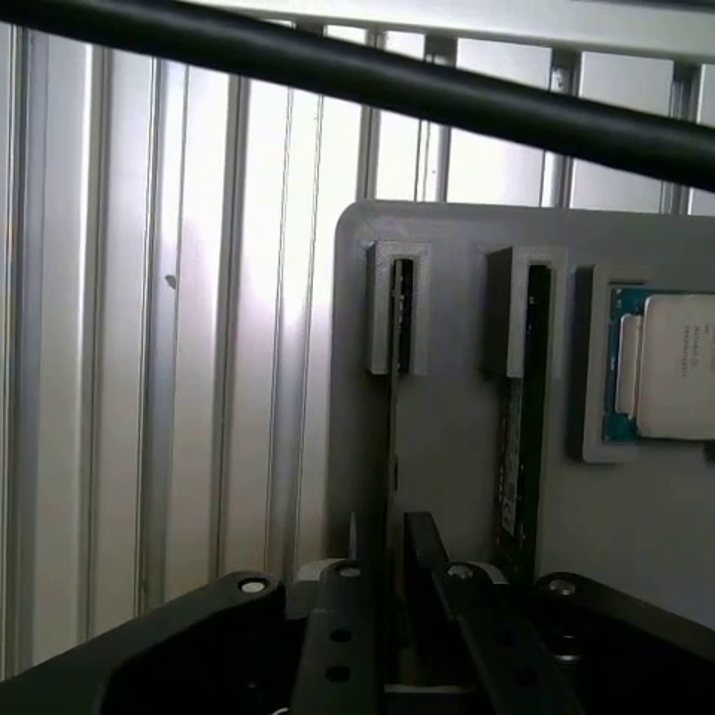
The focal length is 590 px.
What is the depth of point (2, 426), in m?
0.178
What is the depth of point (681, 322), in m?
0.167
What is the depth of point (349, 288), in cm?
17.4
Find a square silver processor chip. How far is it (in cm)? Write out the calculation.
Location: (694, 356)
Opposite edges: (693, 438), (700, 295)
Size in the image = √((700 − 693)² + (438 − 295)²) = 143 px
Physical size ≈ 4.2 cm
Depth = focal length × physical size / size in the image = 590 × 4.2 / 143 = 17.3 cm
